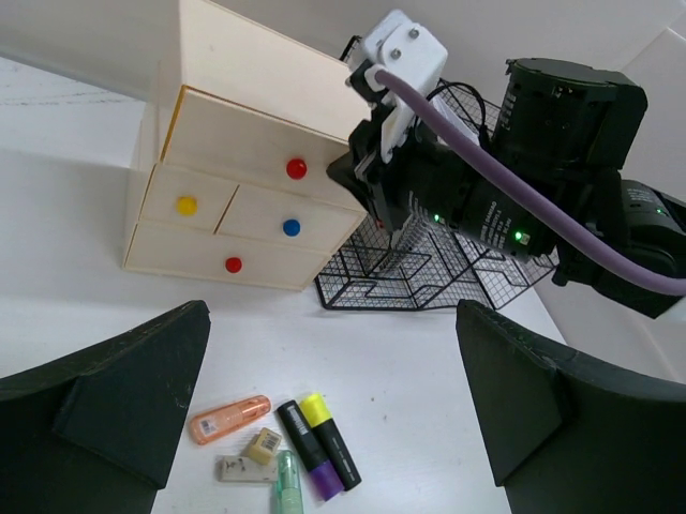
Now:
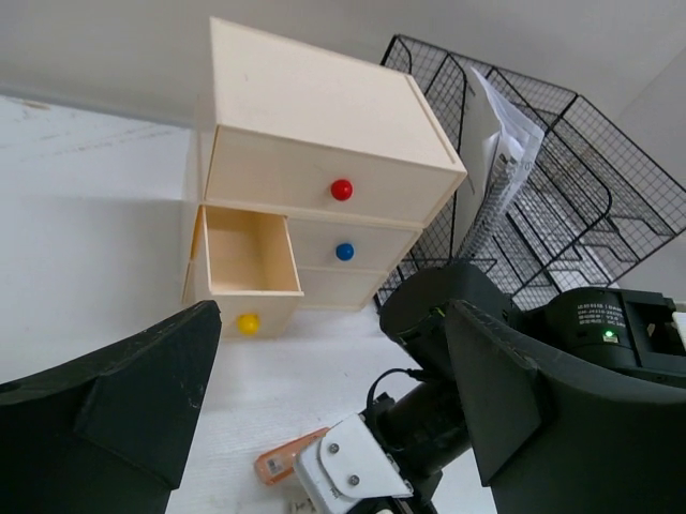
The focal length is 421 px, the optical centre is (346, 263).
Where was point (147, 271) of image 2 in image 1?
[90, 233]
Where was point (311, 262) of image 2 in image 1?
[259, 237]
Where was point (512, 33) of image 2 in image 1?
[460, 52]
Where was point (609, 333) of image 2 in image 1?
moved
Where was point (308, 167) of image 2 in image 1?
[265, 140]
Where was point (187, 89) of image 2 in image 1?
[143, 60]
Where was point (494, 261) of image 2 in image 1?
[429, 256]
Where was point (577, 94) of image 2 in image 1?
hidden
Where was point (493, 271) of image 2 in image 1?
[428, 265]
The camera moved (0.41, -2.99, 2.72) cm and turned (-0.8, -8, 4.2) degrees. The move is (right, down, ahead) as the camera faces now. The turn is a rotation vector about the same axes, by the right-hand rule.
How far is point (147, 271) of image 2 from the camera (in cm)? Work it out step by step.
In image 1: (90, 233)
Lens distortion: small
Without the rotation = (90, 233) rotated by (0.8, 8, -4.2) degrees = (163, 245)
Shift in y = 245 − 271 = -26 px
Pixels from centre = 245 − 263 = -18 px
Depth = (focal length × move down − pixels from centre × move ahead) ÷ shift = (421 × (-2.99) − (-18) × 2.72) ÷ (-26) = (-1258.79 − (-48.96)) ÷ (-26) = -1209.83 ÷ (-26) = 46.5 cm
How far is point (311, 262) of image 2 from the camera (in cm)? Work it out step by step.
In image 1: (259, 237)
Lens distortion: small
Without the rotation = (259, 237) rotated by (0.8, 8, -4.2) degrees = (317, 236)
Shift in y = 236 − 262 = -26 px
Pixels from centre = 236 − 263 = -27 px
Depth = (focal length × move down − pixels from centre × move ahead) ÷ shift = (421 × (-2.99) − (-27) × 2.72) ÷ (-26) = (-1258.79 − (-73.44)) ÷ (-26) = -1185.35 ÷ (-26) = 45.6 cm
